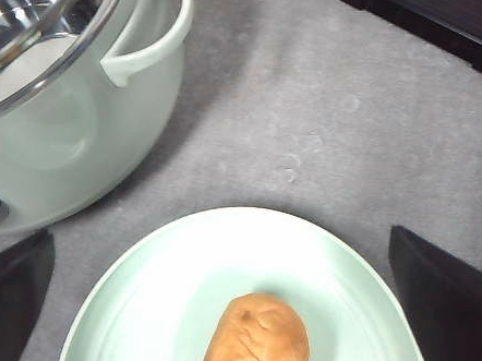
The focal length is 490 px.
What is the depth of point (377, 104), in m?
0.363
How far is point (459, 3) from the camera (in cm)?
38.6
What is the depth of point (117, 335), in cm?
30.2
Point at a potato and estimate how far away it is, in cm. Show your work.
Location: (255, 346)
Edge pixels: (211, 340), (308, 340)
Size in pixels = 308 - 211 = 97 px
Actual size ≈ 5.0 cm
Depth = focal length × actual size / size in pixels = 490 × 5.0 / 97 = 25.3 cm
